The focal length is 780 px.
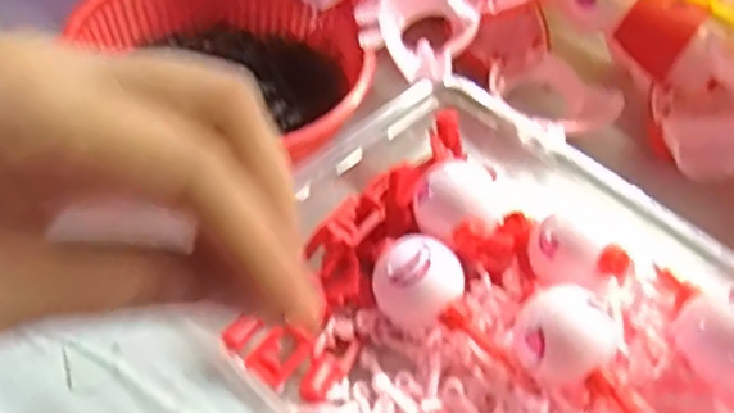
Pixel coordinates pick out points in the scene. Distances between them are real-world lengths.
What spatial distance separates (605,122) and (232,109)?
253mm

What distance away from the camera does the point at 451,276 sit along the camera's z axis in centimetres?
29.7

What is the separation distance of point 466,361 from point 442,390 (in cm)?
1.6

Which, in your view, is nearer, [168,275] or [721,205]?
[168,275]

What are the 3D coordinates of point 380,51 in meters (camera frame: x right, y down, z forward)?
(0.006, -0.072, 0.363)

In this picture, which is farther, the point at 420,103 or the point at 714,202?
the point at 714,202

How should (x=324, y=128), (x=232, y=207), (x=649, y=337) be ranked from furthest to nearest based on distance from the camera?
(x=324, y=128) > (x=649, y=337) > (x=232, y=207)

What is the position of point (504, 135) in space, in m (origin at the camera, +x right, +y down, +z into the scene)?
(0.062, -0.032, 0.349)

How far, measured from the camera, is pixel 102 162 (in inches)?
6.00

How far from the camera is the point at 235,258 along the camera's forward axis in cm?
17.0

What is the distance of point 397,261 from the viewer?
29.6cm

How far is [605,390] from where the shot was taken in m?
0.265

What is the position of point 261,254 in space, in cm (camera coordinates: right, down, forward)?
(-2.3, 1.0, 17.0)

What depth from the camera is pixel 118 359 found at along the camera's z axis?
0.984 feet

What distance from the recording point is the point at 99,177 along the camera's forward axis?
0.154 metres

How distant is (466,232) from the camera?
302 millimetres

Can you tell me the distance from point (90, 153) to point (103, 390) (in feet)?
0.546

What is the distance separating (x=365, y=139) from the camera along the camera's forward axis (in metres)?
0.326

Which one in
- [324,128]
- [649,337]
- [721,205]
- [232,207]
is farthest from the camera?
[721,205]

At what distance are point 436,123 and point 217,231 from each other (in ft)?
0.633

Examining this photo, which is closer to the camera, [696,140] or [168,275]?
[168,275]

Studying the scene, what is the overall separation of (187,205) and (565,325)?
15.4cm

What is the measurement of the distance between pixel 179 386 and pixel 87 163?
0.164 meters
